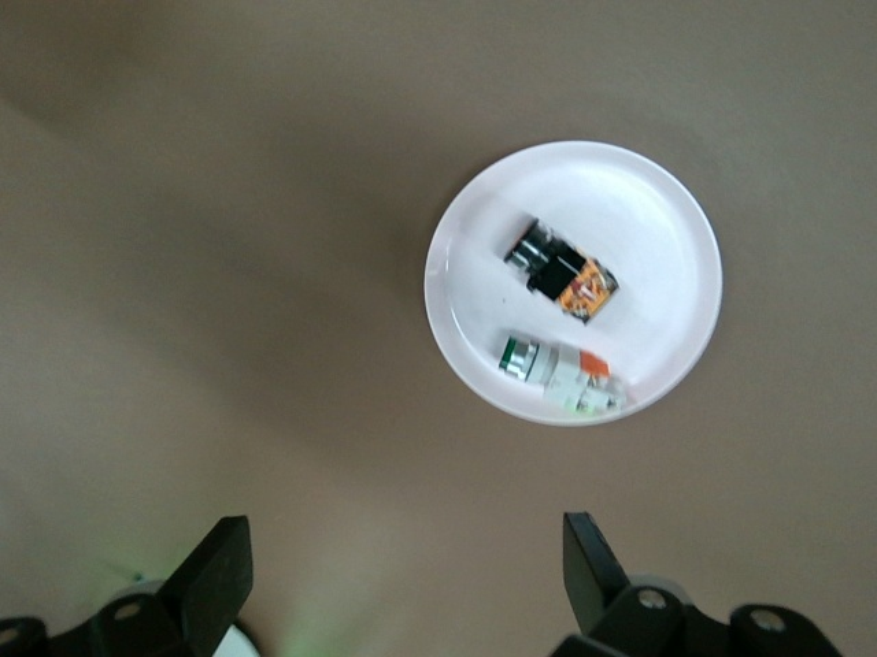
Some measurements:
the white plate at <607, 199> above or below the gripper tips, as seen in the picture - above
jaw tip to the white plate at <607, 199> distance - 9.6 inches
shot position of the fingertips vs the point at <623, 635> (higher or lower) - higher
